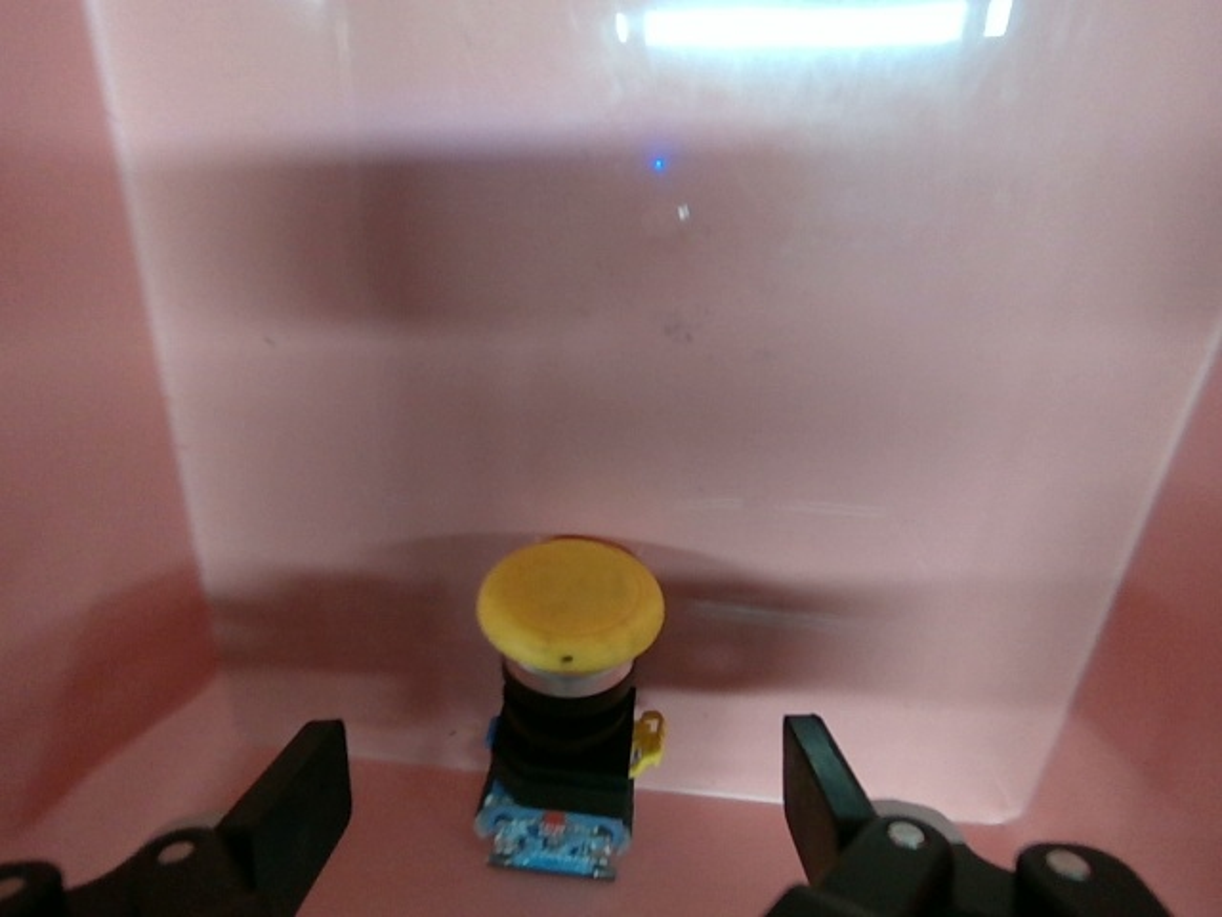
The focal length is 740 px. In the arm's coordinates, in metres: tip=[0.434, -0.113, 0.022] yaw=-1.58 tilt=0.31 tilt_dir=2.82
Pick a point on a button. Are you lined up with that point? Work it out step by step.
Button: at (568, 709)
Spot straight below the gripper: (566, 730)
Gap right in the picture ≈ 0.001 m
Gap up in the picture ≈ 0.009 m
Picture right, in the arm's axes = (cos(yaw), sin(yaw)) = (cos(-1.58), sin(-1.58)) = (-0.009, -1.000)
Picture up, in the arm's axes = (-sin(yaw), cos(yaw)) = (1.000, -0.009)
Move = gap right · picture right + gap up · picture up = 0.001 · (-0.009, -1.000) + 0.009 · (1.000, -0.009) = (0.009, -0.001) m
New position = tip + move = (0.434, -0.113) + (0.009, -0.001) = (0.443, -0.114) m
Length of the move = √(0.009² + (-0.001)²) = 0.009 m
Lined up (within 0.02 m)? 0.009 < 0.02, so yes
